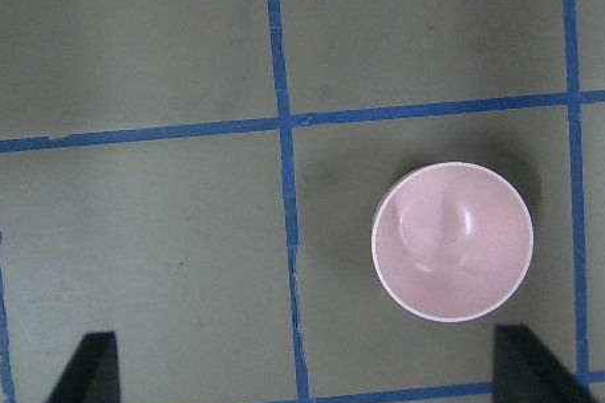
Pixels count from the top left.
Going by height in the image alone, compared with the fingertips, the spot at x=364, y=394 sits lower.
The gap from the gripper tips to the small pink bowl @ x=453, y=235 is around 37.7 cm.
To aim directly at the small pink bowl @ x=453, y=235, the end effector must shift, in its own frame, down.
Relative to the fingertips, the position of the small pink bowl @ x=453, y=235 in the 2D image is higher.
